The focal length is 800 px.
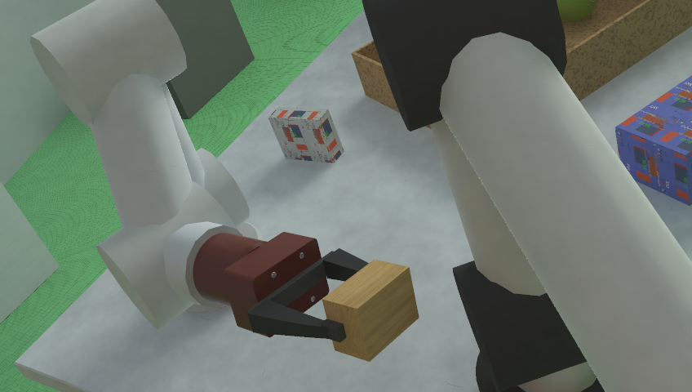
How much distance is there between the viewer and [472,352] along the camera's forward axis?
0.765 metres

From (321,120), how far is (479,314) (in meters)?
0.526

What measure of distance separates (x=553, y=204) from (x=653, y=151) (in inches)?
16.35

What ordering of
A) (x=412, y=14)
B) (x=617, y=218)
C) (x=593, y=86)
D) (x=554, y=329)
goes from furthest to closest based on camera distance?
(x=593, y=86) > (x=554, y=329) > (x=412, y=14) > (x=617, y=218)

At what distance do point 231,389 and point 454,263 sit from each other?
273 millimetres

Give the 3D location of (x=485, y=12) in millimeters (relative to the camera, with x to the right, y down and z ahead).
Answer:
(90, -119, 518)

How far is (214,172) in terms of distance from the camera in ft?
2.938

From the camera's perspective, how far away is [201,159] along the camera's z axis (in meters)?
0.905

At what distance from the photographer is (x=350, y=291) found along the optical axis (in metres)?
0.600

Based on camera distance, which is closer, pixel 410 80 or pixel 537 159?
pixel 537 159

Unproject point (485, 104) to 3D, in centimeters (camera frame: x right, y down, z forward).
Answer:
(8.8, -5.8, 50.5)

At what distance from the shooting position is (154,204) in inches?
29.37

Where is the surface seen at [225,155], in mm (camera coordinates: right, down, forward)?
(-184, -62, 1220)

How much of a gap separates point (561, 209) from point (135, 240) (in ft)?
1.380

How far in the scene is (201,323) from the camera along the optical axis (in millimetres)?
923

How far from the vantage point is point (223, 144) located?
287.1 centimetres

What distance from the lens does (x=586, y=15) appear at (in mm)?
1183

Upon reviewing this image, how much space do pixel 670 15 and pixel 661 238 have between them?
2.348 feet

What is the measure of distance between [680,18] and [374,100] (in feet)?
1.441

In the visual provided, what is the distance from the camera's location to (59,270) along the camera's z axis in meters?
2.546

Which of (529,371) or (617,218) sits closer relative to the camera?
(617,218)

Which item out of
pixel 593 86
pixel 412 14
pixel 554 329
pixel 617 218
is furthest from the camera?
pixel 593 86

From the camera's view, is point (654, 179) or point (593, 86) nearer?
point (654, 179)
